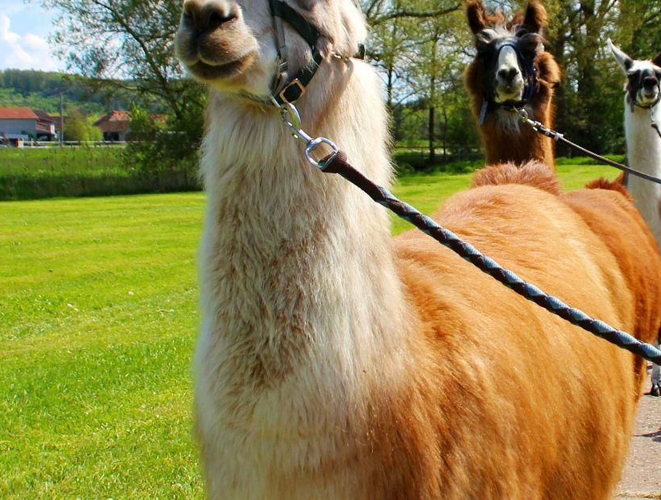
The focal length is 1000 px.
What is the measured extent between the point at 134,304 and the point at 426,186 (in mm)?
18441

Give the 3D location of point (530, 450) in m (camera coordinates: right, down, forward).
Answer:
(0.52, 0.52, 2.59)

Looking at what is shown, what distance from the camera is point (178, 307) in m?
10.7

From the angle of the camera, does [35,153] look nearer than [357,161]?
No

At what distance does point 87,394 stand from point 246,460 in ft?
16.7

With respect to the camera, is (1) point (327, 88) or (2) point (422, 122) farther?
(2) point (422, 122)

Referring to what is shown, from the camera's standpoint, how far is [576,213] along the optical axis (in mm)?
4253

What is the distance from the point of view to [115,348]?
340 inches

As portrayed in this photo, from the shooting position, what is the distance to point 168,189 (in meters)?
33.1

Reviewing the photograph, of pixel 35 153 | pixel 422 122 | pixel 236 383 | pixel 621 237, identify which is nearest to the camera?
pixel 236 383

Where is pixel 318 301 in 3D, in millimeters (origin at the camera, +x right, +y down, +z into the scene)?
(-21, 107, 2186)

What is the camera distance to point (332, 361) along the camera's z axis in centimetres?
217

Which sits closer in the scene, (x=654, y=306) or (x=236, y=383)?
(x=236, y=383)

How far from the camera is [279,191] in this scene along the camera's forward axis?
223cm

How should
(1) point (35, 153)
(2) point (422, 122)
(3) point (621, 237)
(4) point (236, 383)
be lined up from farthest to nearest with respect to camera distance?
(1) point (35, 153) > (2) point (422, 122) > (3) point (621, 237) > (4) point (236, 383)

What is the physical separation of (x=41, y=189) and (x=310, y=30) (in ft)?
100

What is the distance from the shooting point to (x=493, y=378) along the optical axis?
253 centimetres

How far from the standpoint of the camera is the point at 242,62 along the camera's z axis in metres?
2.16

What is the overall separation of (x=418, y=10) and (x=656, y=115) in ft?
74.5

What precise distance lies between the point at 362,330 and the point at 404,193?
72.4ft

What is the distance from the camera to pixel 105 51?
1122 inches

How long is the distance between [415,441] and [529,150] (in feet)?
14.4

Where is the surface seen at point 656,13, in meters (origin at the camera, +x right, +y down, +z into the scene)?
(12.66, -9.20, 37.02)
